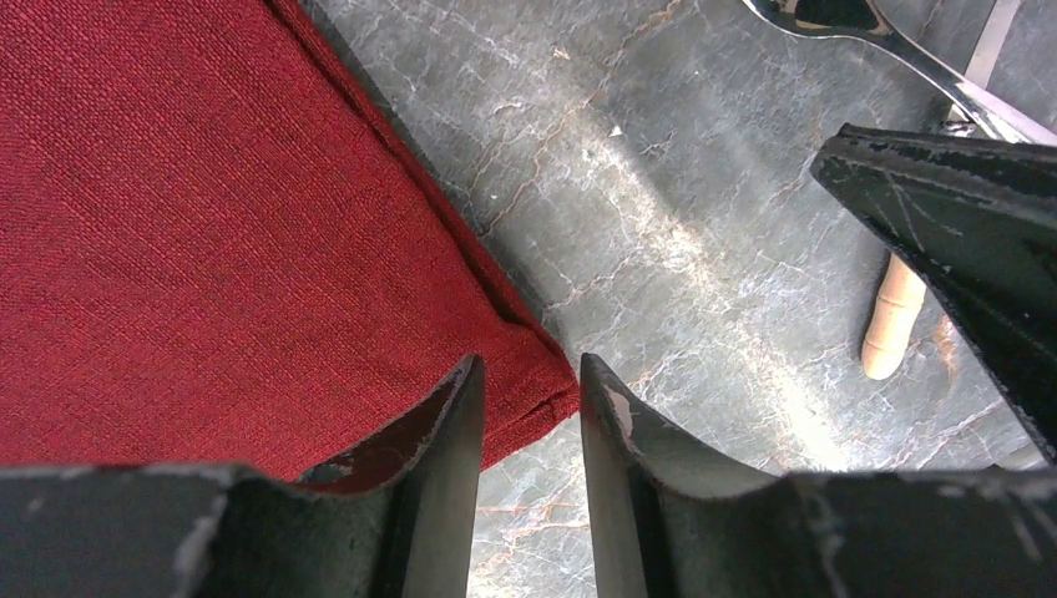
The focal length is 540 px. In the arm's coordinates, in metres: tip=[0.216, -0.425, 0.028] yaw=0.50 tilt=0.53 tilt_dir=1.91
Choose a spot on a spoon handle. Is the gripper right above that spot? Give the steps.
Spoon handle: pixel (1004, 123)
Spot straight below the gripper: (527, 354)
Error right in the picture: about 0.125 m
Error up in the picture: about 0.063 m
Picture right, in the arm's axes = (cos(yaw), sin(yaw)) = (cos(0.50), sin(0.50)) = (0.878, 0.479)
Picture up, in the arm's axes = (-sin(yaw), cos(yaw)) = (-0.479, 0.878)
Move = error right * picture right + error up * picture up = 0.125 * (0.878, 0.479) + 0.063 * (-0.479, 0.878) = (0.080, 0.115) m
Target = tip + move = (0.216, -0.425) + (0.080, 0.115) = (0.296, -0.310) m
Length of the move = sqrt(0.080^2 + 0.115^2) = 0.140 m
Lined up (within 0.02 m)? 0.140 >= 0.02, so no
